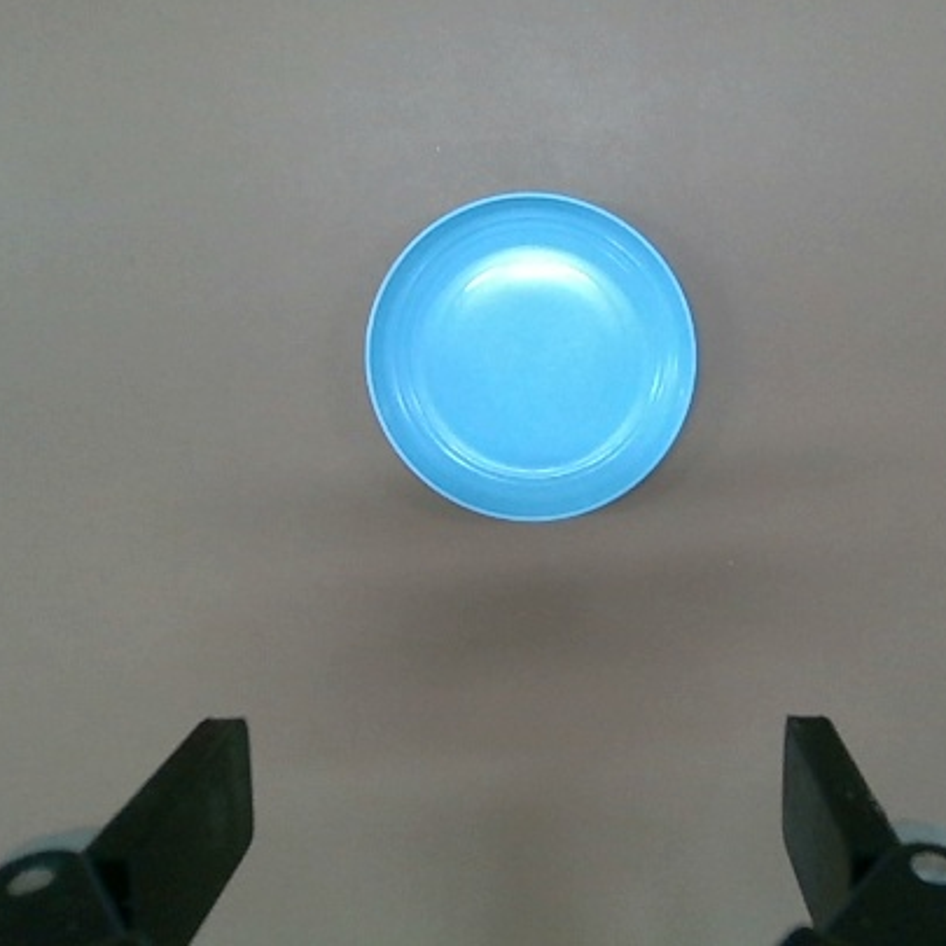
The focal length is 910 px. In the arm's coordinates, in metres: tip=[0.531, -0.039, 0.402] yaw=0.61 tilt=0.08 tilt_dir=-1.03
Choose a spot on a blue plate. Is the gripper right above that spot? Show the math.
Blue plate: at (531, 328)
Going straight down, the gripper lands at: (564, 387)
Gap right in the picture ≈ -0.019 m
Gap up in the picture ≈ 0.037 m
Picture right, in the arm's axes = (cos(yaw), sin(yaw)) = (cos(0.61), sin(0.61)) = (0.820, 0.573)
Picture up, in the arm's axes = (-sin(yaw), cos(yaw)) = (-0.573, 0.820)
Move = gap right × picture right + gap up × picture up = -0.019 × (0.820, 0.573) + 0.037 × (-0.573, 0.820) = (-0.037, 0.019) m
New position = tip + move = (0.531, -0.039) + (-0.037, 0.019) = (0.494, -0.020) m
Distance to move = √((-0.037)² + 0.019²) = 0.042 m
Lined up (within 0.02 m)? 0.042 ≥ 0.02, so no
